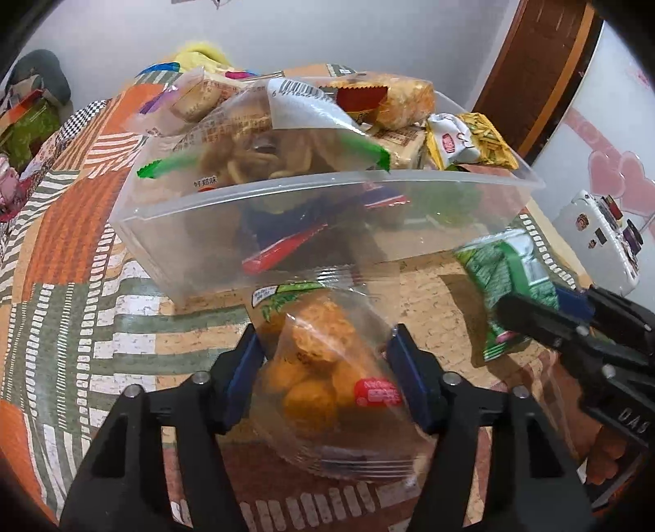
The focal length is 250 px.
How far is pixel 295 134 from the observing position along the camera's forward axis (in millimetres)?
89

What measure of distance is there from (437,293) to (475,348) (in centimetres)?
4.2

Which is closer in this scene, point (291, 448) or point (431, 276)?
point (291, 448)

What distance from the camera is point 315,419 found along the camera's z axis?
76 millimetres

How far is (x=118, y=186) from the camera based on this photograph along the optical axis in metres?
0.19

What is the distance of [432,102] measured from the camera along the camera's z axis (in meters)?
0.15

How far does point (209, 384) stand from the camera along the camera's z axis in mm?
69

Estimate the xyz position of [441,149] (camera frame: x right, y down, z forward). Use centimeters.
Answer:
(8.0, -8.2, 15.2)

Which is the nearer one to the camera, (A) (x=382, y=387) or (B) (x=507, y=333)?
(A) (x=382, y=387)

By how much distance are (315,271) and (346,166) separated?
0.07m

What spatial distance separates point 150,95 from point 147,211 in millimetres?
575

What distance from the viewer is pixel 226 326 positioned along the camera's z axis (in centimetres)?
12.2

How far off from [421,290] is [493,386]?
0.07m

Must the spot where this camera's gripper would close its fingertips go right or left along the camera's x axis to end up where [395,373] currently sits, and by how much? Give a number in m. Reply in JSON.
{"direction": "right", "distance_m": 0.026}

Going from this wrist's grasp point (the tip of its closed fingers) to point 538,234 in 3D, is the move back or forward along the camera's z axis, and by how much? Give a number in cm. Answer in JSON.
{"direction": "forward", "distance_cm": 6.0}

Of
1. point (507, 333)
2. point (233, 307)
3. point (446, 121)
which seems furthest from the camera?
point (446, 121)

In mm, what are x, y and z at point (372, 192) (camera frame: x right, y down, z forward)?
(18, -29, 98)

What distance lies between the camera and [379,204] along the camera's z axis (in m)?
0.11

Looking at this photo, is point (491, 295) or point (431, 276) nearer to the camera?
point (491, 295)

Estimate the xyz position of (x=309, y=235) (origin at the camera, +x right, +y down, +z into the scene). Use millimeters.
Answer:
(-9, -13, 113)

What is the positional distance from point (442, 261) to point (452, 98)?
221.1 centimetres

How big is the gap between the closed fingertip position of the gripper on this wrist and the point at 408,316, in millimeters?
45

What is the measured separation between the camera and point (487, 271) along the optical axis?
0.12m

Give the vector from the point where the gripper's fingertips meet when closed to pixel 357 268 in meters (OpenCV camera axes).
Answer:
(0.018, -0.032, 0.019)

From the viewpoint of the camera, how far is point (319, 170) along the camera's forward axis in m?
0.10

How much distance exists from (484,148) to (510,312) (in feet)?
0.42

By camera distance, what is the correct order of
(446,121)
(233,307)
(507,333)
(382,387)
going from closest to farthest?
(382,387) → (507,333) → (233,307) → (446,121)
